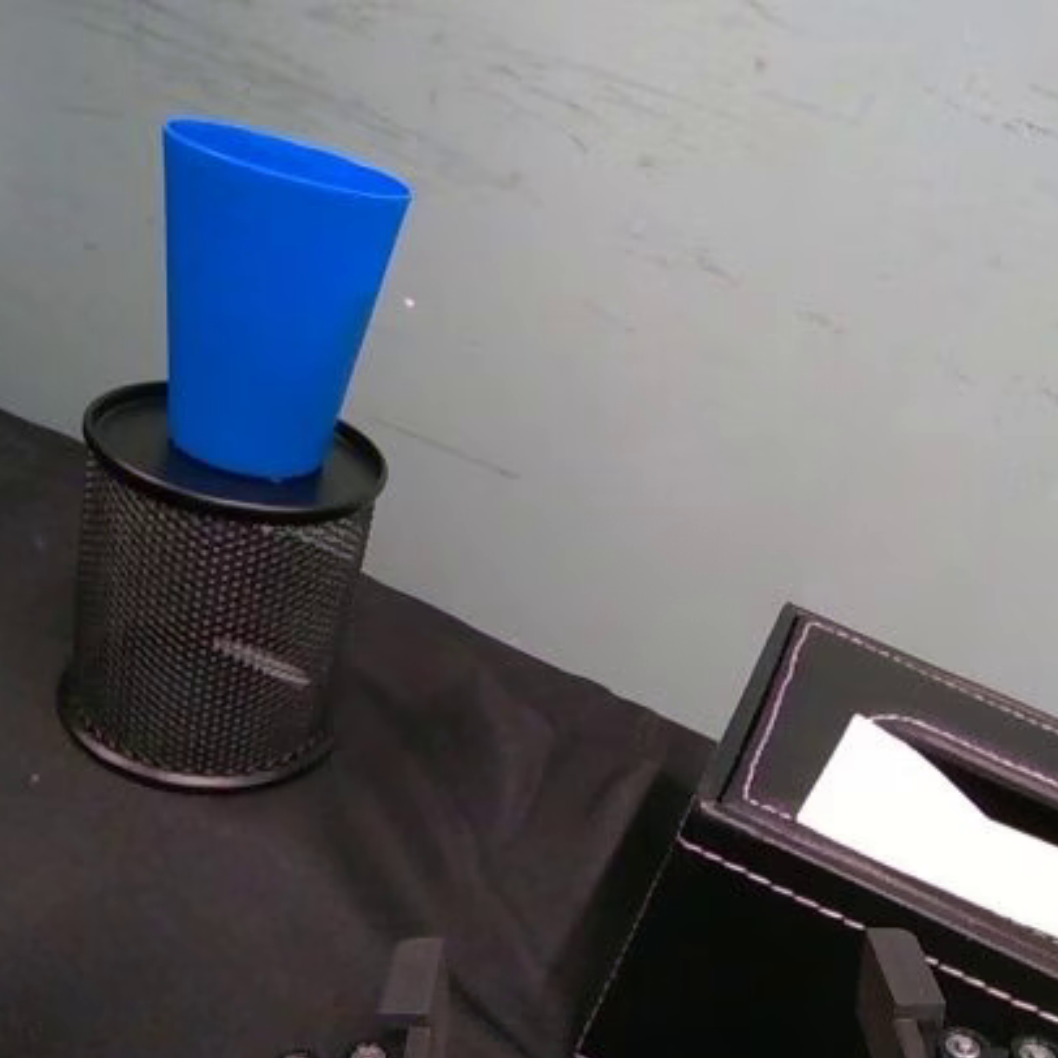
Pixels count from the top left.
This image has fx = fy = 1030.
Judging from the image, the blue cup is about nine centimetres long.
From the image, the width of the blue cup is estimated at five centimetres.
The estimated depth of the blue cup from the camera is twenty-four centimetres.
